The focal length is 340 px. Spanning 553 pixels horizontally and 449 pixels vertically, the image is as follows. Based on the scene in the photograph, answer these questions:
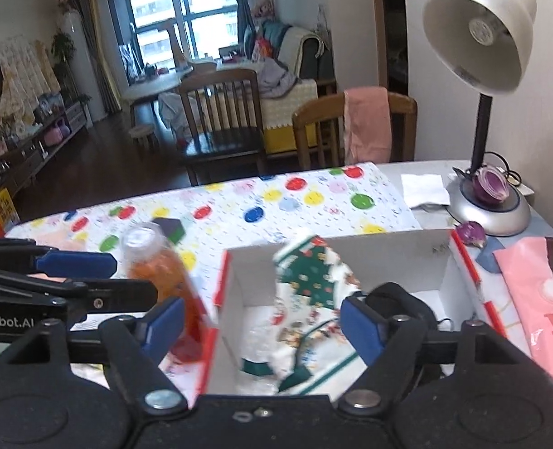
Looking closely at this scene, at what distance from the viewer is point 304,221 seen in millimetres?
592

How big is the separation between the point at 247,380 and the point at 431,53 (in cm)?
99.8

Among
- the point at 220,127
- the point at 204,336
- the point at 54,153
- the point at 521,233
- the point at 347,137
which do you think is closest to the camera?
the point at 204,336

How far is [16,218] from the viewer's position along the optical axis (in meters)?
2.271

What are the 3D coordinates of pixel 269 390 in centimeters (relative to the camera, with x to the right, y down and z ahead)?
(-0.7, 18.2, 33.8)

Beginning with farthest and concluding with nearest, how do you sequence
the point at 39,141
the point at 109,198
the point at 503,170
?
1. the point at 39,141
2. the point at 109,198
3. the point at 503,170

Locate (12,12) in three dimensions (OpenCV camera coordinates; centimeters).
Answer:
(-311.0, -252.8, 245.9)

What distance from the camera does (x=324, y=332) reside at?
331 millimetres

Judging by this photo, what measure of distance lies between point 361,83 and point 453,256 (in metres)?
1.945

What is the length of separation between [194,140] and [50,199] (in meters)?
1.751

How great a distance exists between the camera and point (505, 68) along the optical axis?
0.295 metres

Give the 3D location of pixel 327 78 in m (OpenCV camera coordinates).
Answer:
(0.326, -0.930, 1.999)

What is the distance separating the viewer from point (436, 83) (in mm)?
884

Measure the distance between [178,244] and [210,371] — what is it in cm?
34.9

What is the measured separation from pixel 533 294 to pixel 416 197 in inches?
11.53

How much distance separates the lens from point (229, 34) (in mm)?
4291

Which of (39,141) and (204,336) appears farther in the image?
(39,141)

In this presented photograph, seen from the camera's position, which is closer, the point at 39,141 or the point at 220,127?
the point at 220,127

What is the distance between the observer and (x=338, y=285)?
1.148 ft

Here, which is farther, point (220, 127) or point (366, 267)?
point (220, 127)

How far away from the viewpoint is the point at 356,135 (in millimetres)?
1114

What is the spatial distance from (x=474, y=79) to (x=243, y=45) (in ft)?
14.028

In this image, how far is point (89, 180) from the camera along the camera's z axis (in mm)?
2736
